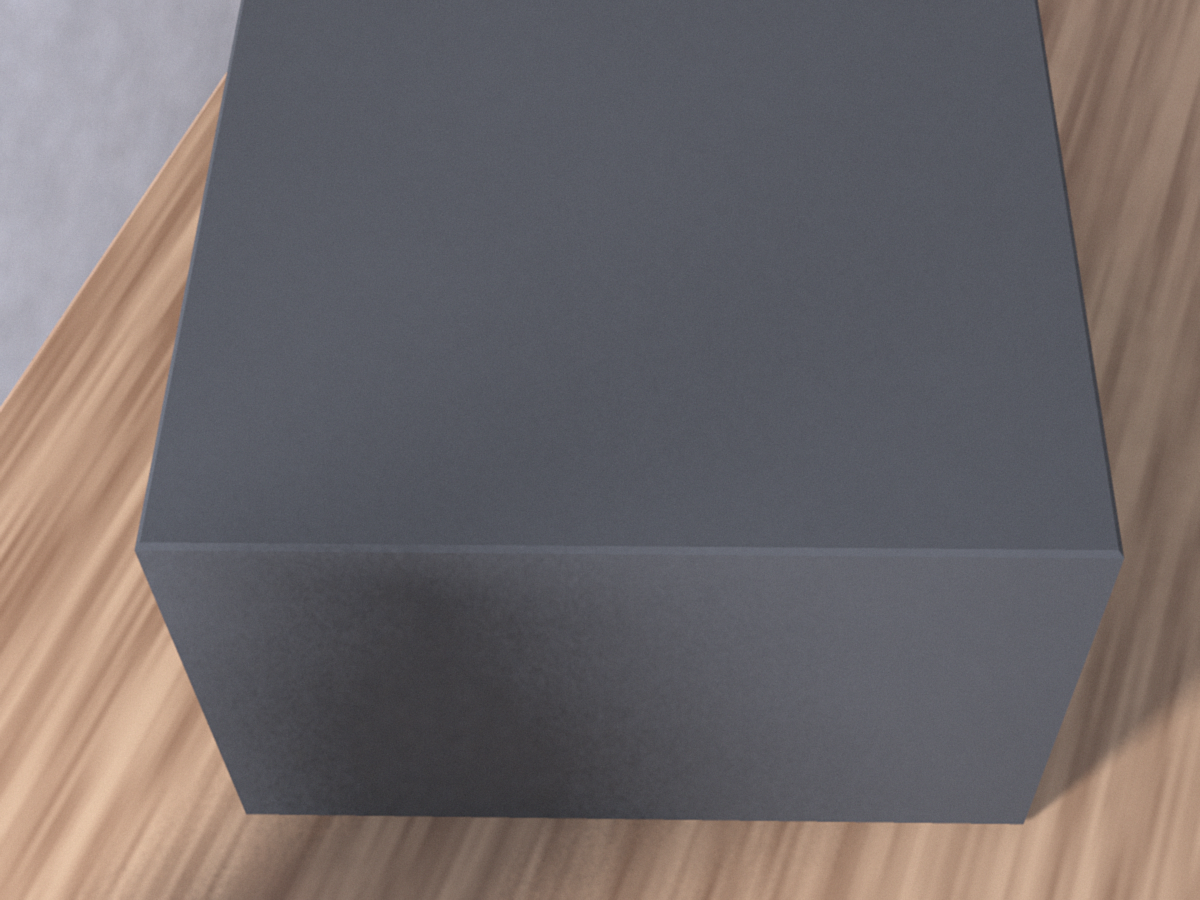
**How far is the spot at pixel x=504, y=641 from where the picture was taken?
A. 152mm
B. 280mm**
B

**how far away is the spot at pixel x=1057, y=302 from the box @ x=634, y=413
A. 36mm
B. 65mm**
B

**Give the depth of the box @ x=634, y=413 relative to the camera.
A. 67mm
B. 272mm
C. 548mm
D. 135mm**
B

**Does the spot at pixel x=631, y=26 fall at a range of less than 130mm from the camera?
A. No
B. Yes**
A

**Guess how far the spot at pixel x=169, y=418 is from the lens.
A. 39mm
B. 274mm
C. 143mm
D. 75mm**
B

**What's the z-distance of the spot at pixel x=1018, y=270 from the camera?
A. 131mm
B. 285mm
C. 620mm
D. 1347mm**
B

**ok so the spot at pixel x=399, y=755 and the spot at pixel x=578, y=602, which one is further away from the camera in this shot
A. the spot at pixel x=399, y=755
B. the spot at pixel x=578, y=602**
A

